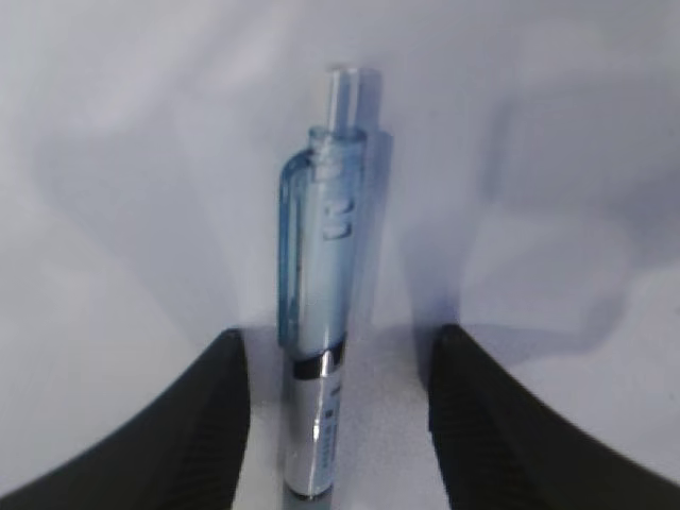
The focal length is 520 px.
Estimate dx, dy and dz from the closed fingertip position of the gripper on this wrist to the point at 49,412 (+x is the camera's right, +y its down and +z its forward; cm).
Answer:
(-6.8, 1.7, 0.3)

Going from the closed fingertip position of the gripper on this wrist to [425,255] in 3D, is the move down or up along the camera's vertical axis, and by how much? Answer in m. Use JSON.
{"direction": "up", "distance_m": 0.021}

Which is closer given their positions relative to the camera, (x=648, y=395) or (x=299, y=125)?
(x=299, y=125)

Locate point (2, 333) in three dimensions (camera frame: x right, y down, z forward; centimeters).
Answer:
(-7.5, 2.2, 11.6)

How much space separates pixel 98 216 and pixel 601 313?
10.6cm

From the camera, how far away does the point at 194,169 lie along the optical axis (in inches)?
3.98

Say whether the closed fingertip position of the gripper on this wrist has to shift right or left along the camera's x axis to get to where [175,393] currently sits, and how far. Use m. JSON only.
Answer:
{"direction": "left", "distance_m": 0.027}

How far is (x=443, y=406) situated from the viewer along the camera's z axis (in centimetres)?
10.8

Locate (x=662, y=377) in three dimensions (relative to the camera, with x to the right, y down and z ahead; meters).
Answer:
(0.072, 0.032, 0.118)

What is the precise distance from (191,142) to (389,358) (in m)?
0.063

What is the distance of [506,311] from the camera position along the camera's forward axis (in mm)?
112

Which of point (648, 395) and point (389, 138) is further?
point (648, 395)

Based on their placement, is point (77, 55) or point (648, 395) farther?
point (648, 395)

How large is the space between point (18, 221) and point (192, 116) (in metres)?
0.043

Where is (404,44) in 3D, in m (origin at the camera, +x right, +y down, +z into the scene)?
(0.011, -0.033, 0.092)

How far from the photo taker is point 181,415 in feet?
0.271

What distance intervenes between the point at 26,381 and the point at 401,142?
3.97 inches

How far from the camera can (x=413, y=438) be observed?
0.126m

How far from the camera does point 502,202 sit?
10.3 cm

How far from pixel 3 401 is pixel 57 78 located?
3.09 inches

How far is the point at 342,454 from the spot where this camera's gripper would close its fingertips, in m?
0.029

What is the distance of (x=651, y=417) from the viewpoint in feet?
0.402

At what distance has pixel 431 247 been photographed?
107 mm

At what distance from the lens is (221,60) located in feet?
0.306

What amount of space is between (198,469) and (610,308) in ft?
0.286
